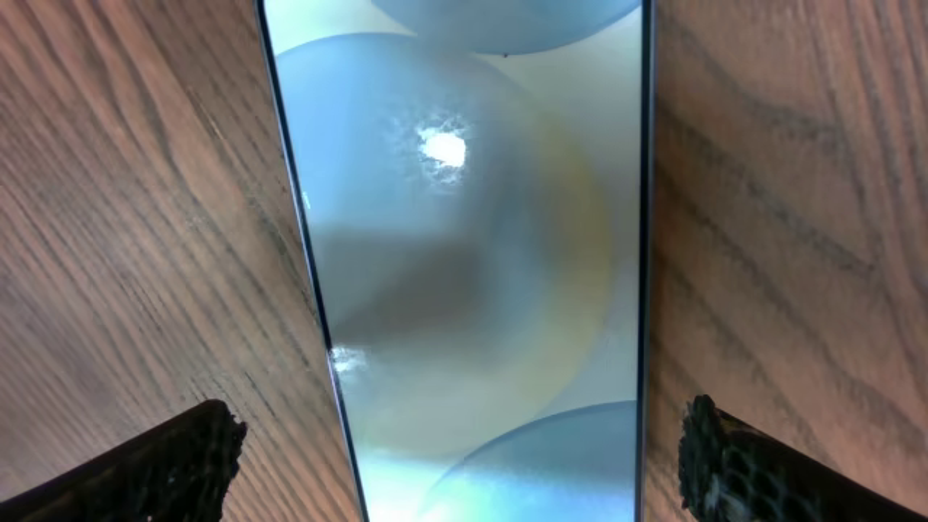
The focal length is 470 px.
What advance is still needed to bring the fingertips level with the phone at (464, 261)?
2.9 cm
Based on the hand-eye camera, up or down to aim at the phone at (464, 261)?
Up
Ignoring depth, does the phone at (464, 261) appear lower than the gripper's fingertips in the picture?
No
